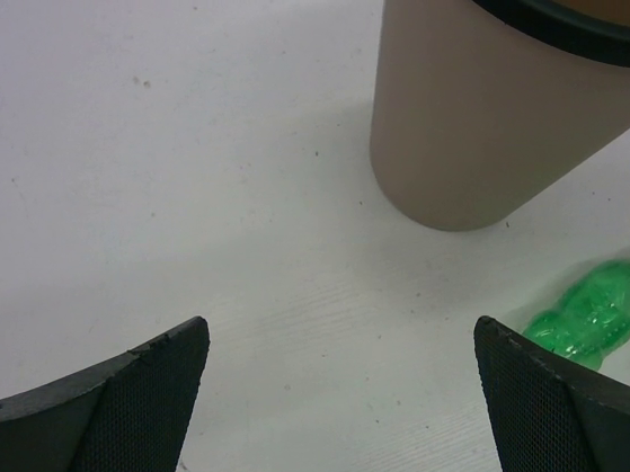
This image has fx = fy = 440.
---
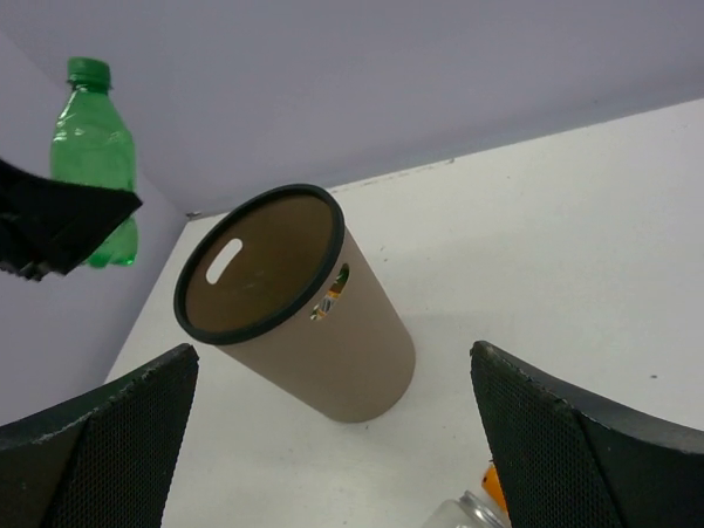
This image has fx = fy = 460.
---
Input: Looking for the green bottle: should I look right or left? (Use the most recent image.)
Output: Left
